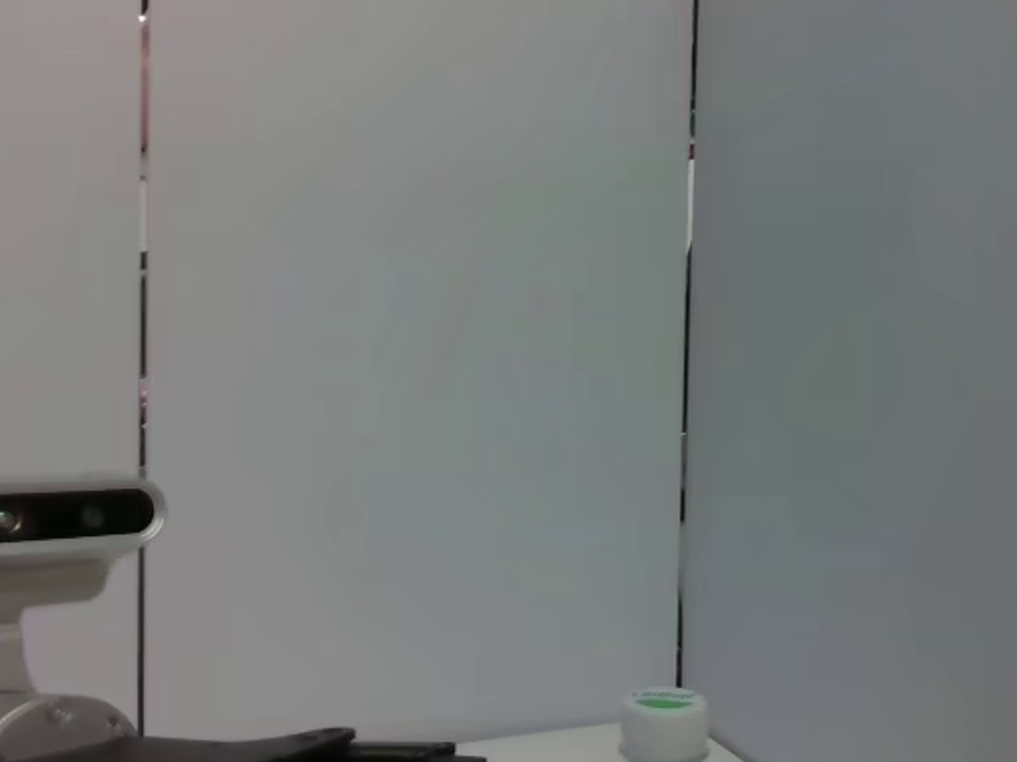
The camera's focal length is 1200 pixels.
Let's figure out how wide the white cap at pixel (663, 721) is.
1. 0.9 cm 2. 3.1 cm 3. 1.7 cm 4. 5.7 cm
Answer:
2.
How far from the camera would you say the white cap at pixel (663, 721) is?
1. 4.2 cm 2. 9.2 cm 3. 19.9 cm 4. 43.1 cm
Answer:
4.
